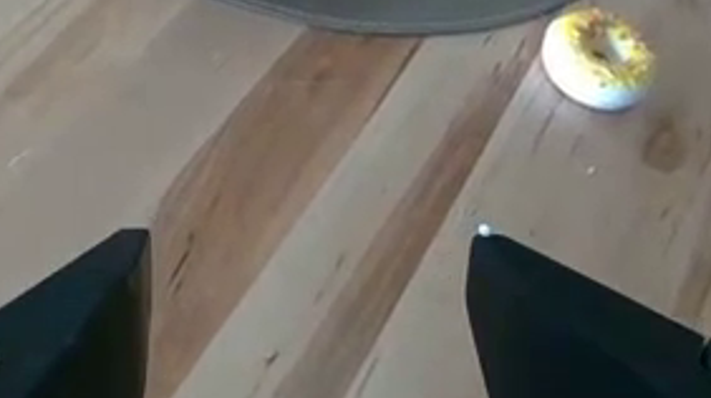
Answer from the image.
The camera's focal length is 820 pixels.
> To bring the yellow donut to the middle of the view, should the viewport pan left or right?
right
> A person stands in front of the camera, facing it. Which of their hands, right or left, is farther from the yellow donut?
right
